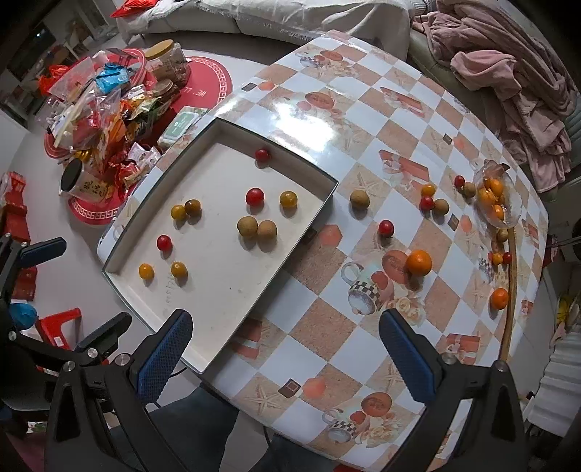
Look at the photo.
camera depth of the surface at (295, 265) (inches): 11.2
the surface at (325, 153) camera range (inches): 12.2
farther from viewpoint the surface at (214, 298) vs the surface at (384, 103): surface at (384, 103)
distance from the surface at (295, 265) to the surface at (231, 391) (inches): 7.7
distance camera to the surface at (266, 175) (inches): 11.9
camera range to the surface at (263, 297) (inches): 10.9
